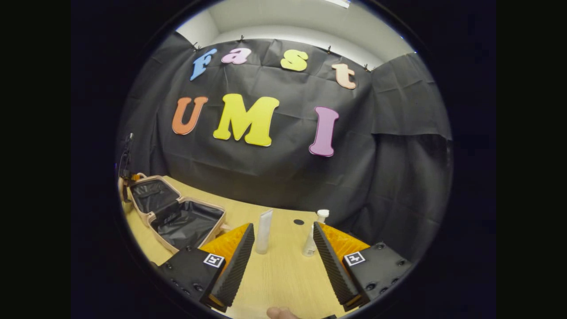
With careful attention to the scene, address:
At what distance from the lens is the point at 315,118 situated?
82.3 cm

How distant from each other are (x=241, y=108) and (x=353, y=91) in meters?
0.788

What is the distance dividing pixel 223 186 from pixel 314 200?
591 millimetres

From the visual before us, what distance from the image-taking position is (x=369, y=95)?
0.828m

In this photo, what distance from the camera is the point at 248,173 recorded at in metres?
0.861

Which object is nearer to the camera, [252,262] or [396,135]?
[252,262]

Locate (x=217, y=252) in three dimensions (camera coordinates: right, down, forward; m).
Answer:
(-0.049, 0.069, 0.086)

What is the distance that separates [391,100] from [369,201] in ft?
2.831

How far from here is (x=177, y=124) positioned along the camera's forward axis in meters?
0.792

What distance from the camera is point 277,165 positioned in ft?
2.809

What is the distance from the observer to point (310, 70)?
0.755 metres

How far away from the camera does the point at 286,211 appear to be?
85.5cm

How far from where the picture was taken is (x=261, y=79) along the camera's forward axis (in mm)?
759

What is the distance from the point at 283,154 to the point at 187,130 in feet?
2.285

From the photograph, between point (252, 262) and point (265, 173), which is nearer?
point (252, 262)

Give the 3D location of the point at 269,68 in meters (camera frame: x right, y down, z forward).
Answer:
(-0.084, -0.806, 0.744)
